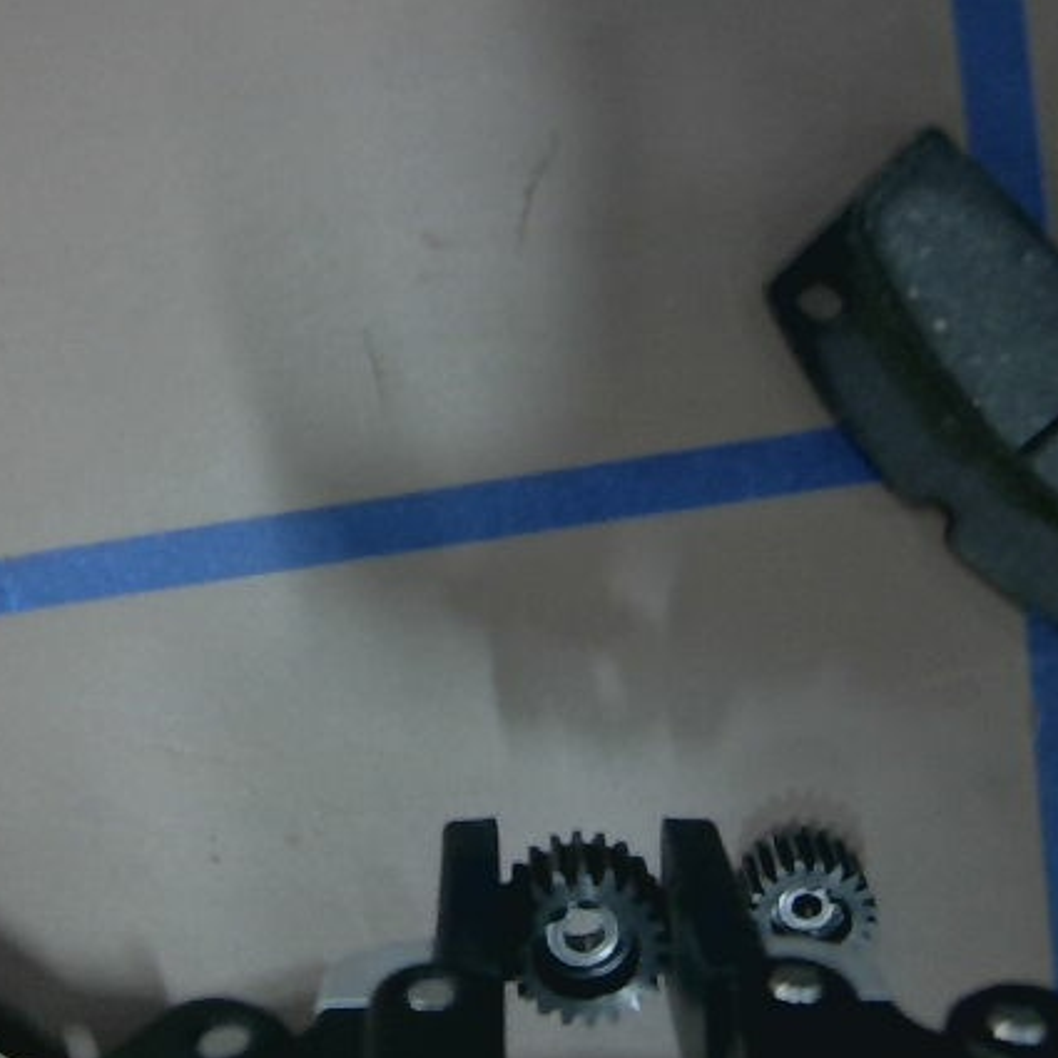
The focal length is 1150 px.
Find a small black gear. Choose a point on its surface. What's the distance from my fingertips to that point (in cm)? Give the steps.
Where the fingertips would meet: at (579, 891), depth ≈ 16.0 cm
Small black gear: at (596, 932), depth ≈ 13.4 cm
Ahead = object depth - fingertip depth = 13.4 - 16.0 = -2.6 cm
Right of the fingertips ≈ 0.0 cm
Down from the fingertips ≈ -0.5 cm
Distance = sqrt(ahead^2 + right^2 + down^2) = sqrt((-2.6)^2 + 0.0^2 + (-0.5)^2) = 2.6 cm
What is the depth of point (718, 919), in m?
0.126
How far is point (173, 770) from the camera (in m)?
0.204
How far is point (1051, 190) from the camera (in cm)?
17.2
